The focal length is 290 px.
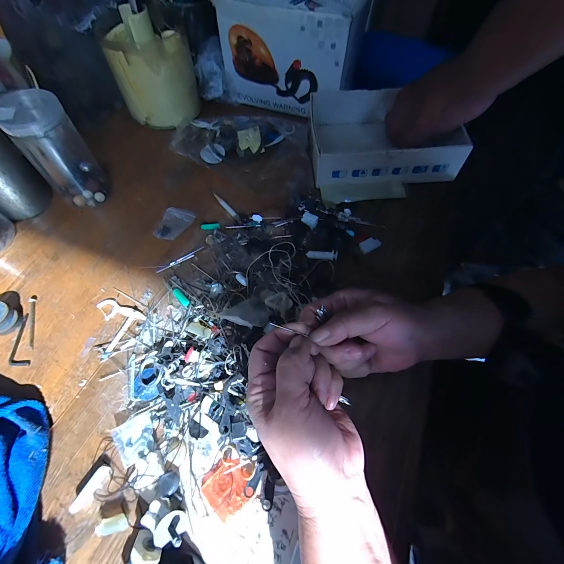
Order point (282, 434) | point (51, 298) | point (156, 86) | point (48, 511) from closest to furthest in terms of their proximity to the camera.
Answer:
point (282, 434)
point (48, 511)
point (51, 298)
point (156, 86)

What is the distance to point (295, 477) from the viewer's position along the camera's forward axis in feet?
0.569

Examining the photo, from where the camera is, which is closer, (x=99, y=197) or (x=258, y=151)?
(x=99, y=197)

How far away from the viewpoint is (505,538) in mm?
203

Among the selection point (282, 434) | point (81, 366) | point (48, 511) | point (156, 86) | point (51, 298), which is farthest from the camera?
point (156, 86)

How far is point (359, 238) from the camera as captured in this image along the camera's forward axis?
37.6 centimetres

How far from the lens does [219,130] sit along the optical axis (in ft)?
1.470

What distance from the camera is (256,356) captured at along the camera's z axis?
221 millimetres

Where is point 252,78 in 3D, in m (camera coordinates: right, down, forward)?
(-0.049, -0.340, 0.478)

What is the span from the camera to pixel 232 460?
248mm

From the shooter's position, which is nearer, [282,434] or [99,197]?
[282,434]

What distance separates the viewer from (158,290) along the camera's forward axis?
1.101 ft

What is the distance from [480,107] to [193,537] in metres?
0.508

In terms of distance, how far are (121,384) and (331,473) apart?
0.721 ft

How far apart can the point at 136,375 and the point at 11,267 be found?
8.73 inches

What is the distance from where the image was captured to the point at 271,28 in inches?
15.77

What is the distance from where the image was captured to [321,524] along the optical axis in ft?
0.546

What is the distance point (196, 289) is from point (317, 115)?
36.3 centimetres

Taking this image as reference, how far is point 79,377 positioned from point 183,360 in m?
0.108

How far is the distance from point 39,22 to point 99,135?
19.5 cm

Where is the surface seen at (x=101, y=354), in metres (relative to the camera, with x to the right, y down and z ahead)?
(-0.188, 0.075, 0.298)

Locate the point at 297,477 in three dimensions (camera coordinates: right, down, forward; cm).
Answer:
(1.0, 11.8, 17.3)

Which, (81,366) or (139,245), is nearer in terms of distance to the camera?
(81,366)
